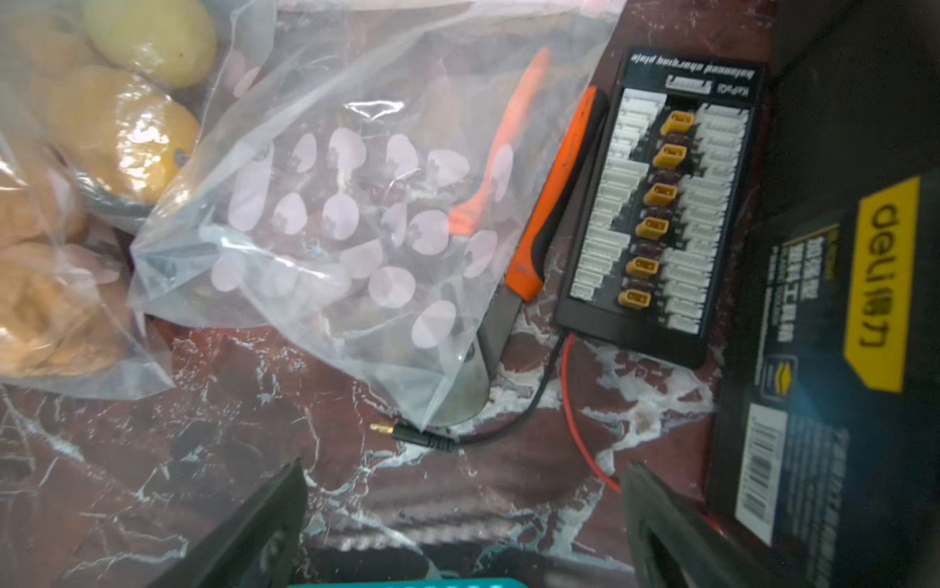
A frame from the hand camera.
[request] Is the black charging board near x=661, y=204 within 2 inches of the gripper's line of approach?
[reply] No.
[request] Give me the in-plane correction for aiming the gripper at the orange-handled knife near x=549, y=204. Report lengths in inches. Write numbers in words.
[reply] Two inches to the right, two inches up.
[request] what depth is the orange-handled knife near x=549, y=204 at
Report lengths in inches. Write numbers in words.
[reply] Seven inches.
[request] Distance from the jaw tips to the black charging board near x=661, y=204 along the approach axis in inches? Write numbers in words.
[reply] Four inches.
